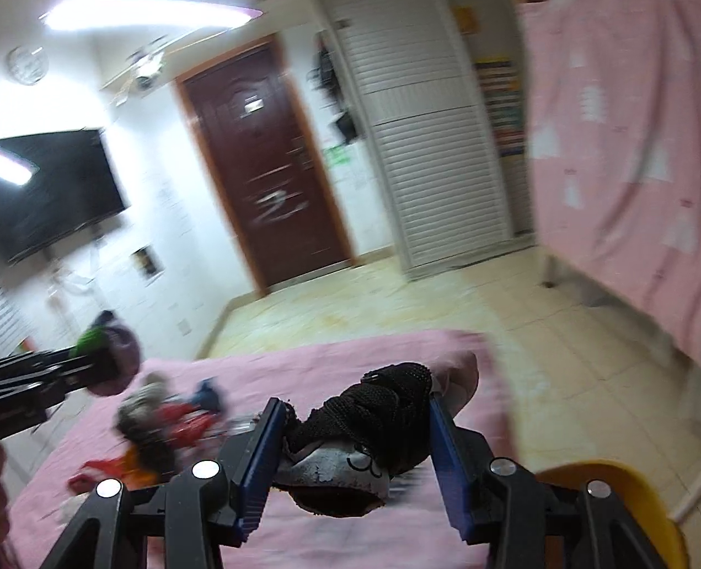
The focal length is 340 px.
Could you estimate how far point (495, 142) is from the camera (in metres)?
1.922

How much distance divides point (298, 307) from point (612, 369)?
1990mm

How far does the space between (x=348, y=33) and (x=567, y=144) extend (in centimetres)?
135.5

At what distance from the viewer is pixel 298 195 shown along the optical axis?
2591mm

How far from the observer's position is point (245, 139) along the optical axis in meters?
2.392

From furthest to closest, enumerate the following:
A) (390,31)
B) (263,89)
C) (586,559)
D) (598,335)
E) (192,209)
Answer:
(192,209) → (263,89) → (390,31) → (598,335) → (586,559)

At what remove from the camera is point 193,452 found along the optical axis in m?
0.242

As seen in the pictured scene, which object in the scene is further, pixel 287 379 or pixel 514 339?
pixel 514 339

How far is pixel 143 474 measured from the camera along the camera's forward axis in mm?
228

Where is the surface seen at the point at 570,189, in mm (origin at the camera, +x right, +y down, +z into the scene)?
(941, -438, 1200)

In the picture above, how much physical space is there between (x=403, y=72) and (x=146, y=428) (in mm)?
2080

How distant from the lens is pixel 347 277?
2626 mm

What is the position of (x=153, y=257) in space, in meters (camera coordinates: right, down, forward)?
(-1.247, -0.202, 1.886)

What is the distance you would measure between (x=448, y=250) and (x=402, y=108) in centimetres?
95.4

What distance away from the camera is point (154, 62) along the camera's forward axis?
142.3 cm

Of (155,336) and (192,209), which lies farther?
(192,209)

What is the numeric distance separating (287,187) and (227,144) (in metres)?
0.611

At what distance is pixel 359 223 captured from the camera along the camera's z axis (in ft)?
8.787

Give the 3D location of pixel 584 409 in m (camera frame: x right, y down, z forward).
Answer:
(0.816, 0.410, 0.906)

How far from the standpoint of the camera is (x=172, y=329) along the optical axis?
1869 millimetres

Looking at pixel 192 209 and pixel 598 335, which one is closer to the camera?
pixel 598 335

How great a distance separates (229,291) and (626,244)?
9.152ft

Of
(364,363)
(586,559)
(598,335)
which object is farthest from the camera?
(598,335)
